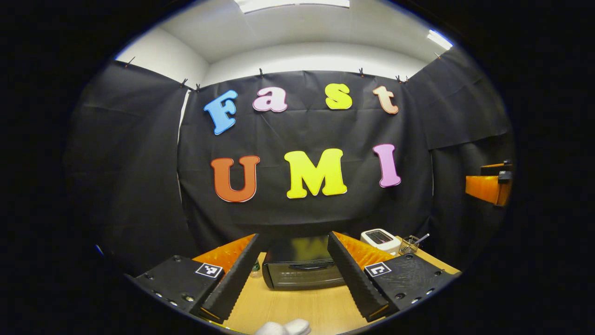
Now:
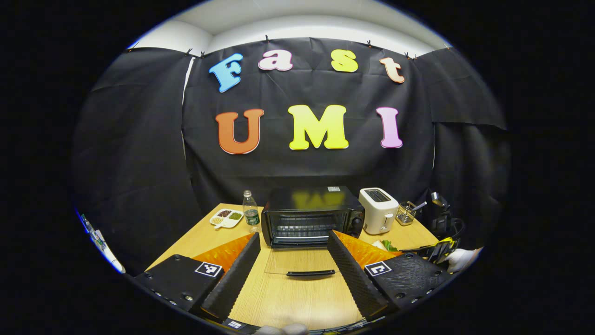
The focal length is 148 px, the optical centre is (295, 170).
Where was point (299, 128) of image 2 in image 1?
[296, 176]
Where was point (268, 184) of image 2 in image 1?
[268, 231]
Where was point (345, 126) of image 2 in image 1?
[342, 170]
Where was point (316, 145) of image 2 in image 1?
[314, 192]
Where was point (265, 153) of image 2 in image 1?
[263, 201]
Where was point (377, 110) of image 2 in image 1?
[374, 148]
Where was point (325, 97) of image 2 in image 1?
[321, 140]
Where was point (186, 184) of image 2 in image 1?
[182, 226]
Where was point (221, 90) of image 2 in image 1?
[216, 132]
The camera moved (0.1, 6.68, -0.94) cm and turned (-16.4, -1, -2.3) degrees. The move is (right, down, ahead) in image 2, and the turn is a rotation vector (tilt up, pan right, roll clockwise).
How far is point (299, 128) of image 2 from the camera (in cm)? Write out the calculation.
Same point in image 1: (296, 176)
Lens distortion: too large to triangulate
Depth ≈ 80.9 cm
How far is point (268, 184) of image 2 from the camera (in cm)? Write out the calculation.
Same point in image 1: (268, 231)
Lens distortion: too large to triangulate
Depth ≈ 84.2 cm
